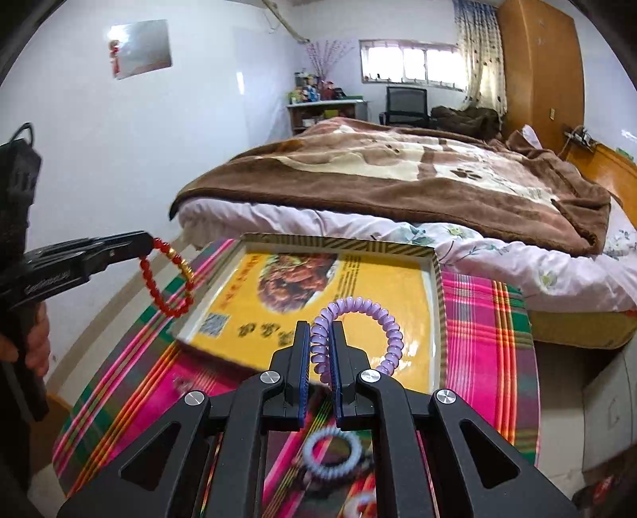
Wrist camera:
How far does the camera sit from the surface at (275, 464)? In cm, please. 17.5
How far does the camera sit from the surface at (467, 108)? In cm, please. 166.2
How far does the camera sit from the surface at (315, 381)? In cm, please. 21.9
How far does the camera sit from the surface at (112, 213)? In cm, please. 94.4
